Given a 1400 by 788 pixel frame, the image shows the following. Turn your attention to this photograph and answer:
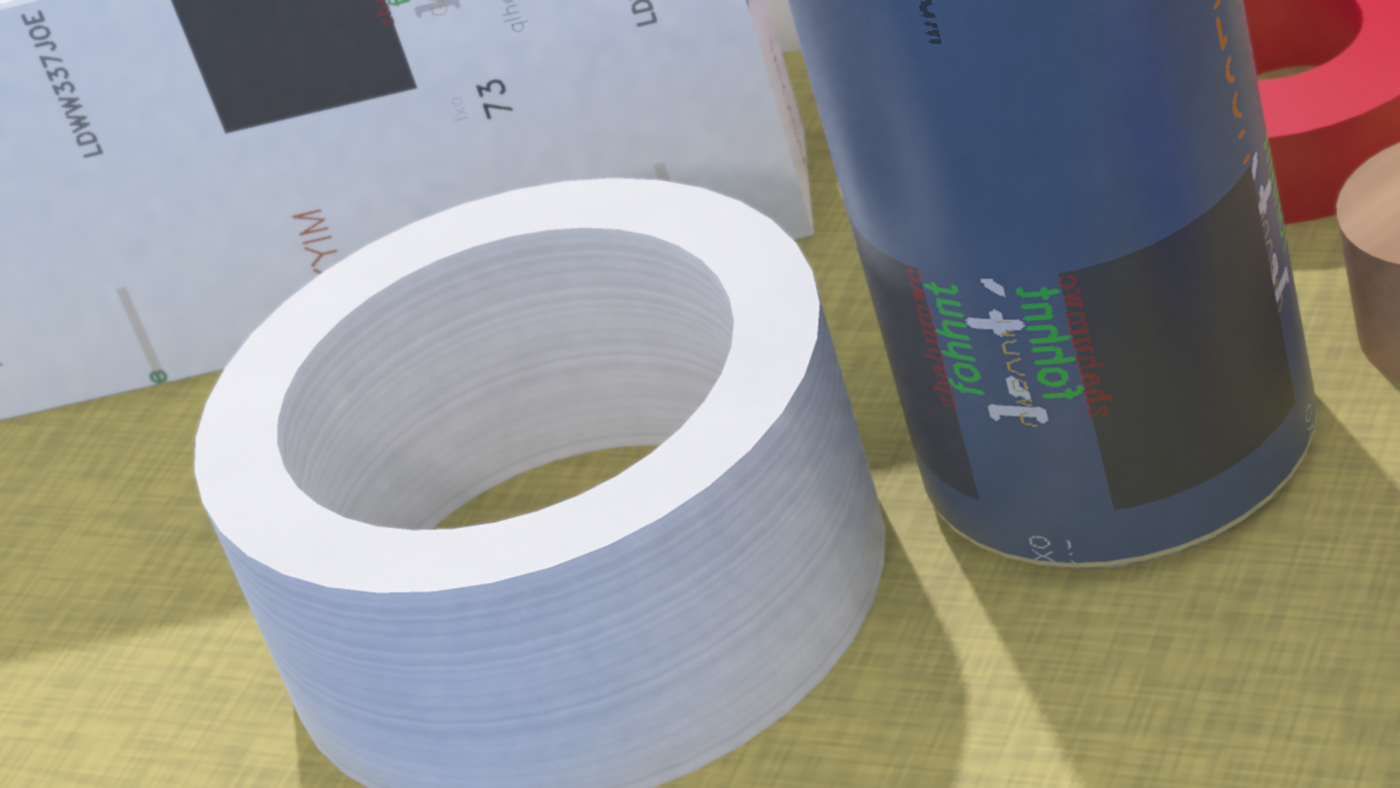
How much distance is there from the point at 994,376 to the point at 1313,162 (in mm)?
105

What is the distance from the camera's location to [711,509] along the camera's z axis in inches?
19.75

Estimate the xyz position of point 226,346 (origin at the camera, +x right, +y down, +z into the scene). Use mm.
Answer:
(-90, -9, 640)

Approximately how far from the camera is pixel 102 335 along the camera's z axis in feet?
2.091

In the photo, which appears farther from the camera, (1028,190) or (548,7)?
(548,7)

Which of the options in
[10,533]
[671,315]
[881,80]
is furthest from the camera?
[10,533]

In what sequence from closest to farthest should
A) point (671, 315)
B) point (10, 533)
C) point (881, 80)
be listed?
point (881, 80), point (671, 315), point (10, 533)

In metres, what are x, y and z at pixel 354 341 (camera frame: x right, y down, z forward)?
(-0.058, -0.009, 0.563)

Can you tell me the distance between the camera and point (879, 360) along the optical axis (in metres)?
0.593

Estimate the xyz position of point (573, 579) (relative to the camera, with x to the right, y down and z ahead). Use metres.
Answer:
(-0.019, 0.027, 0.496)

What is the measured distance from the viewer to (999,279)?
497mm

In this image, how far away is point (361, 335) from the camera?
56.3cm

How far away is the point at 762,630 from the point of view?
518 millimetres

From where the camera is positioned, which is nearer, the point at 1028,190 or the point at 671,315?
the point at 1028,190

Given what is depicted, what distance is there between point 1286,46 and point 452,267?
0.170 meters

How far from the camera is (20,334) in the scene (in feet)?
2.088

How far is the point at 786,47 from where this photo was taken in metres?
0.682

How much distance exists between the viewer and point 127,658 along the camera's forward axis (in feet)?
1.908

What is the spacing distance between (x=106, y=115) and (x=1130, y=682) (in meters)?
0.219

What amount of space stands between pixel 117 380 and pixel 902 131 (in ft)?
0.702

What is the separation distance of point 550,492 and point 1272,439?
13.1 centimetres

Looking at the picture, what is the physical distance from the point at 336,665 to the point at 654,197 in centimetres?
10.0

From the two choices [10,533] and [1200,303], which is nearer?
[1200,303]
